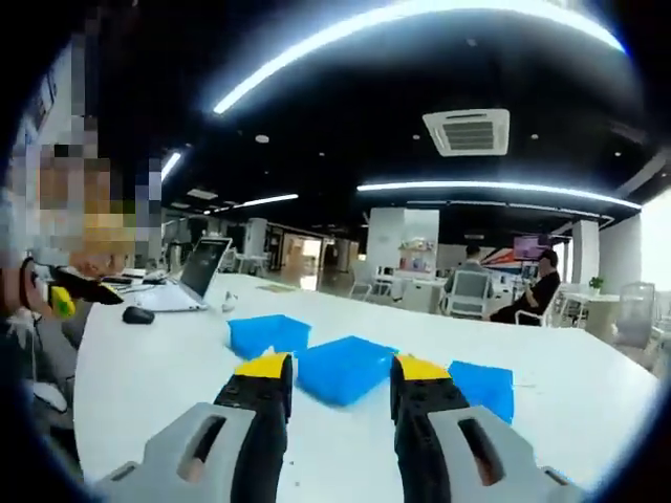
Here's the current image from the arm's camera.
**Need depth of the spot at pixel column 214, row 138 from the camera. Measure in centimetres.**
Approximately 277.5 cm.

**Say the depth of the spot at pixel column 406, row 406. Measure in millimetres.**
Approximately 64 mm.

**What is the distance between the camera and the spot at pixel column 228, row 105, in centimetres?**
Approximately 187.4 cm.

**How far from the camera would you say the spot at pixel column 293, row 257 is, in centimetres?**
Approximately 462.6 cm.

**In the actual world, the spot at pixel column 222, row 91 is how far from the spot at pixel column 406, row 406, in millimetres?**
Approximately 2907 mm.

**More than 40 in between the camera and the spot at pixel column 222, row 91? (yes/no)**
Yes.

